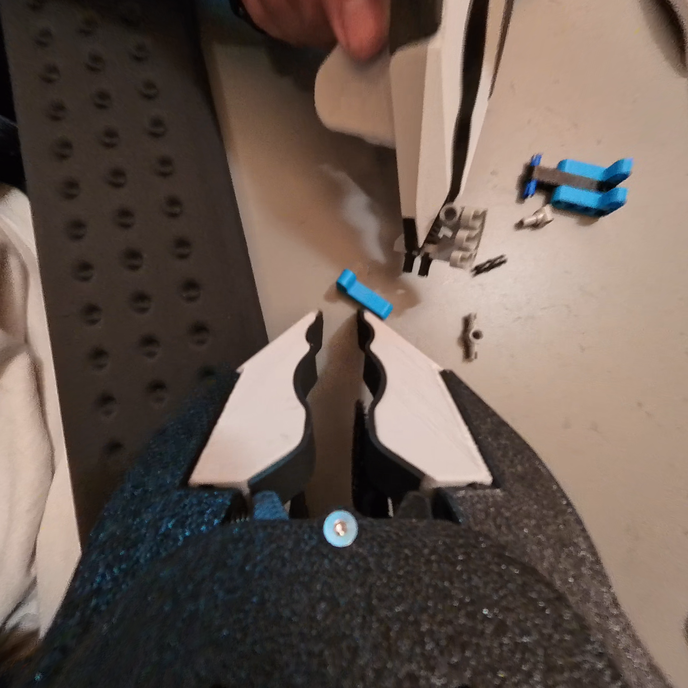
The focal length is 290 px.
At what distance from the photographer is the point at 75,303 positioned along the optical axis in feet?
0.44

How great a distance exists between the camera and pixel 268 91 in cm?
16.8

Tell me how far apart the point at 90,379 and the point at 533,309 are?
0.22 m

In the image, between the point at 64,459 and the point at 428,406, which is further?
the point at 64,459

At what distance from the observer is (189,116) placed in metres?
0.15

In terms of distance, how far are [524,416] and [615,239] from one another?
111 mm

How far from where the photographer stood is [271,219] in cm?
16.1

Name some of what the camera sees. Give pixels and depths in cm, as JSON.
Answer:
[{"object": "small blue beam", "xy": [364, 294], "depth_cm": 15.1}, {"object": "dark perforated panel", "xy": [123, 223], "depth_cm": 13.9}, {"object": "beige table", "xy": [558, 409], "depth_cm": 15.0}]

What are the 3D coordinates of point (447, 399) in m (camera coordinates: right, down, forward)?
(0.030, 0.016, 0.084)

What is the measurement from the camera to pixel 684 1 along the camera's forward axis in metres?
0.16

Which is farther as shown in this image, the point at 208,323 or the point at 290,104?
the point at 290,104

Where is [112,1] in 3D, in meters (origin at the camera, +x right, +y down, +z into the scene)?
(-0.121, -0.179, 0.151)

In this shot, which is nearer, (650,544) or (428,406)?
(428,406)

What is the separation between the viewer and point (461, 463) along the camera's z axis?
0.218ft

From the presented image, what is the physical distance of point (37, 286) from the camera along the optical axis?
0.18 meters

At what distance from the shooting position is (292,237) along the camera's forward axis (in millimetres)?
160

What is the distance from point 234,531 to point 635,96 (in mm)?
284

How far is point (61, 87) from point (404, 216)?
0.611ft
